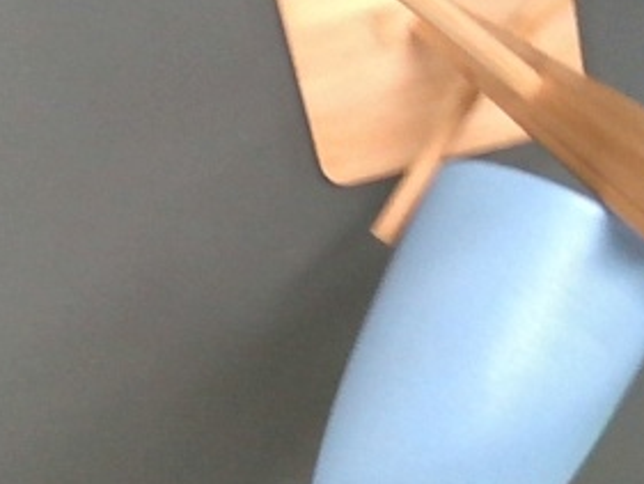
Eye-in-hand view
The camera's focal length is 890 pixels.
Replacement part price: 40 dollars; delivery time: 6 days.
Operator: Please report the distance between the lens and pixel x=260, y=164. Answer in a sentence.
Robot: The distance from the camera to pixel x=260, y=164 is 53.9 centimeters.
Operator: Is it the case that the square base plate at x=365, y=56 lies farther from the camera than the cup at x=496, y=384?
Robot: Yes
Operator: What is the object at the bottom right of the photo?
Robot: A blue cup
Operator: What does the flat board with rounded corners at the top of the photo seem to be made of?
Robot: It seems to be made of light-coloured wood.
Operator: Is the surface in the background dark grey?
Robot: Yes, it is dark grey.
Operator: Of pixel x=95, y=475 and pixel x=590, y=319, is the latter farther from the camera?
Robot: No
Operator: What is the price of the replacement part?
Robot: 40 dollars
